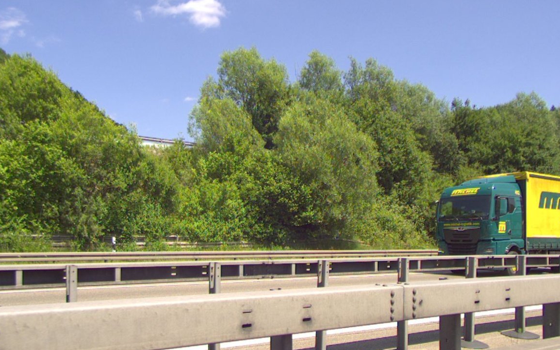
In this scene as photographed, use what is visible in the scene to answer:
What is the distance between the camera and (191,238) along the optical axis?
81.3 ft

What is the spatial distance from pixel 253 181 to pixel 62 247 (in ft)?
43.0

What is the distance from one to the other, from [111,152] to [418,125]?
3117 cm

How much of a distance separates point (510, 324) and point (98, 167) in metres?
18.4

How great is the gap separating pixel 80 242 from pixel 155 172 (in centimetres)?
514

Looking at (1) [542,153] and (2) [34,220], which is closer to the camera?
(2) [34,220]

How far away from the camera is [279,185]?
89.5ft

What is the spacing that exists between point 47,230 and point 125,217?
365 cm

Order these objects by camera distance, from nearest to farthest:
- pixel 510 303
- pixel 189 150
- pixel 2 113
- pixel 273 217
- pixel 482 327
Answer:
pixel 510 303, pixel 482 327, pixel 2 113, pixel 273 217, pixel 189 150

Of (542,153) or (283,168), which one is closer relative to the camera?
(283,168)

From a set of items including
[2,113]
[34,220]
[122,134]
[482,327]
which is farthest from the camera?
[122,134]

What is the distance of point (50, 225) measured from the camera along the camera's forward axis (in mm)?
20128

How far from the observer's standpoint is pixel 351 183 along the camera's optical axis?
2985 centimetres

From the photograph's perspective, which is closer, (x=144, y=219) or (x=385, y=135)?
(x=144, y=219)

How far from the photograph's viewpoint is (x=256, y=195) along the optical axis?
2741 cm

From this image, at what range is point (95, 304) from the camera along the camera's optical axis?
8822mm

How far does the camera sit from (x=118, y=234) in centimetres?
2206

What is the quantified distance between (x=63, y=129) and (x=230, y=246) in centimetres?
1026

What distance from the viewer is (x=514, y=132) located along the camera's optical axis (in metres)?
46.4

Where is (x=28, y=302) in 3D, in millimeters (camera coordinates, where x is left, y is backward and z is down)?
(4842, -8560, 2341)

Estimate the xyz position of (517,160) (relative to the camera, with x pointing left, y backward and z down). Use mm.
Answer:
(-21179, -46338, -1044)

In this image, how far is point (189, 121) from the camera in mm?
32939

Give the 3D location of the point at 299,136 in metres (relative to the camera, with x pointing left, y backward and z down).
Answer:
(-1.07, -28.93, -2.16)
